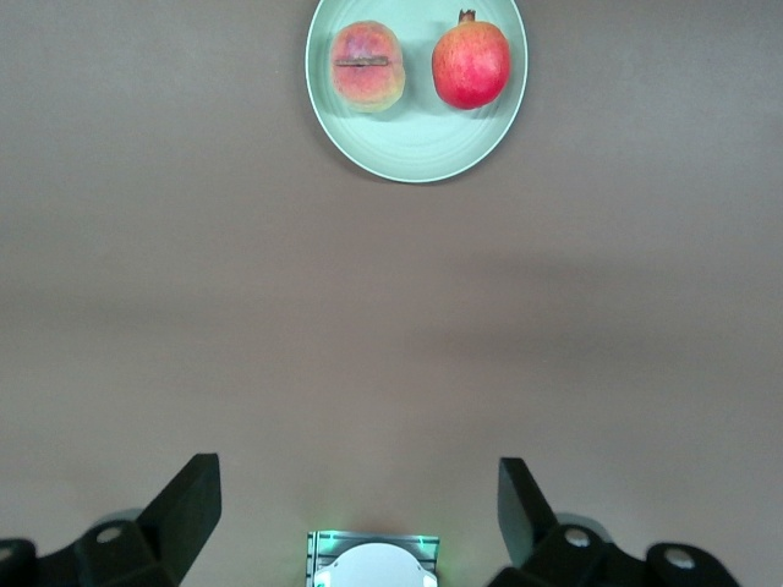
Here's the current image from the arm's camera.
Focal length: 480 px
[INFO] gripper-frame offset to the fruit located at [471, 55]: 85 millimetres right, then 249 millimetres up, then 303 millimetres forward
[INFO] the green plate located at [420, 141] in-plane gripper correction: 43 millimetres right, then 187 millimetres up
[INFO] TCP approach distance the green plate located at [420, 141]: 380 millimetres
